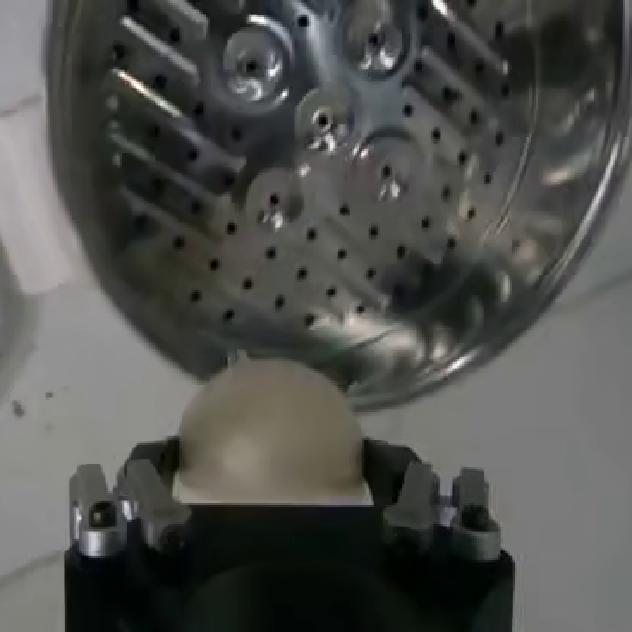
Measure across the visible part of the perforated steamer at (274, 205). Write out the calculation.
Actual span: about 28.1 cm
Opposite edges: (66, 205), (610, 205)
Span in the image = 610 - 66 = 544 px
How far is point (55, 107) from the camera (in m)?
0.274
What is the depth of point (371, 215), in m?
0.338
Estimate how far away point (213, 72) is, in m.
0.294
